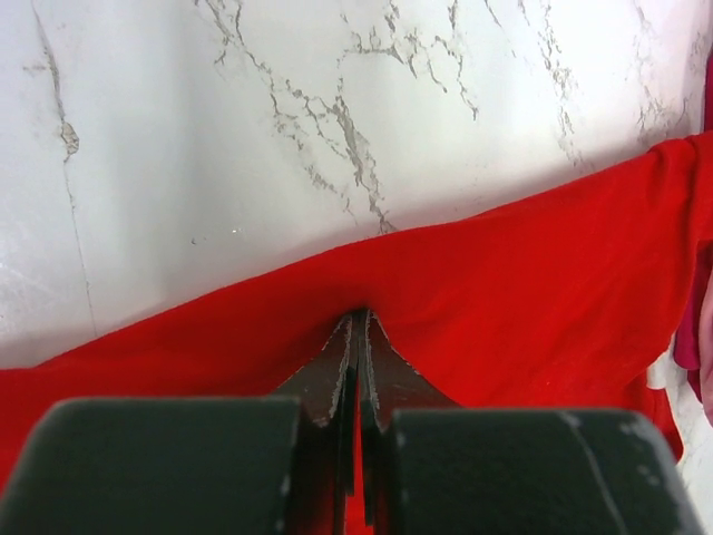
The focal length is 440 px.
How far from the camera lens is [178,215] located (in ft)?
0.393

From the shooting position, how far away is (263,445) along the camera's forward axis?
3.2 cm

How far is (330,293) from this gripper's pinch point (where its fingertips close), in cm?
1.6

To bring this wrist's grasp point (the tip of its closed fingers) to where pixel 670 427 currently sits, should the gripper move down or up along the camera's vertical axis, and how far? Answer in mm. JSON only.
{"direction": "down", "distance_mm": 79}

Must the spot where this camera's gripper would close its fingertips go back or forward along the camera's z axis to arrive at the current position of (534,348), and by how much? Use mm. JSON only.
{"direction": "forward", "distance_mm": 46}

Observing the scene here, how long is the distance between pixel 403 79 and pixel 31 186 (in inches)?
4.29

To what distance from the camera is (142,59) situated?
10.7 cm

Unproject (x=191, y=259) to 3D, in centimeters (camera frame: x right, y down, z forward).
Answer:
(-4.9, -0.3, 12.4)

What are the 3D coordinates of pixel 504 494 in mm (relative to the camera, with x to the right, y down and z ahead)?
(10, 15, 30)

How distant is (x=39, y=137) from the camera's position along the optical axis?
0.101m

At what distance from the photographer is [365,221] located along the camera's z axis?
0.148 meters

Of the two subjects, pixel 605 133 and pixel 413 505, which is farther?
pixel 605 133

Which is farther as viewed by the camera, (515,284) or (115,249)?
(515,284)

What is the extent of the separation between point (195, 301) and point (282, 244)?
31mm

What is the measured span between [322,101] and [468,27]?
6.1cm

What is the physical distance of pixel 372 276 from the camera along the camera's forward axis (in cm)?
14.6

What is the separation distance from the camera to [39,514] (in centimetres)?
2.9

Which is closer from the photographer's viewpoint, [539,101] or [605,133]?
[539,101]

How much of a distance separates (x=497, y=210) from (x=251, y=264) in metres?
0.096

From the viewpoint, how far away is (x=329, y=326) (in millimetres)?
144

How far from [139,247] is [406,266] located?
82 mm

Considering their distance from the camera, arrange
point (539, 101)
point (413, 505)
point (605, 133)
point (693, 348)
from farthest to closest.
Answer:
1. point (693, 348)
2. point (605, 133)
3. point (539, 101)
4. point (413, 505)

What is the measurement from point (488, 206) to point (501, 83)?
0.151 ft

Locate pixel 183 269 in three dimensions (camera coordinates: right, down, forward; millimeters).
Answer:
(-51, 0, 123)

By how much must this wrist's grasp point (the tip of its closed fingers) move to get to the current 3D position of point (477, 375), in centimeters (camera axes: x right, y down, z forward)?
(4.9, 2.5, 3.2)

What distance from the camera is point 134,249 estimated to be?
0.382 feet

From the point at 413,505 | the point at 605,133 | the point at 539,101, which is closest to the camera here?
the point at 413,505
